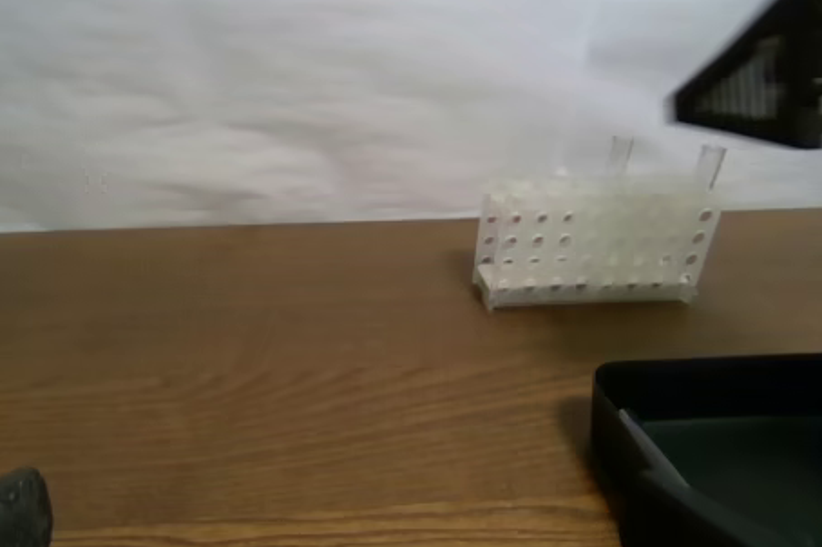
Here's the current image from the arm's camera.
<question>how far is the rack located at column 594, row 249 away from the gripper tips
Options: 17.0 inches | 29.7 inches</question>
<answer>17.0 inches</answer>
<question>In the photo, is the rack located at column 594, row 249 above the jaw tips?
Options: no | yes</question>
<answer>yes</answer>
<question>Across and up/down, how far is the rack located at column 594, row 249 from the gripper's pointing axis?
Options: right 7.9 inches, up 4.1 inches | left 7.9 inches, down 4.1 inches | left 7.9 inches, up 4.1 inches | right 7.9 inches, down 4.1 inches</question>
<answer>right 7.9 inches, down 4.1 inches</answer>
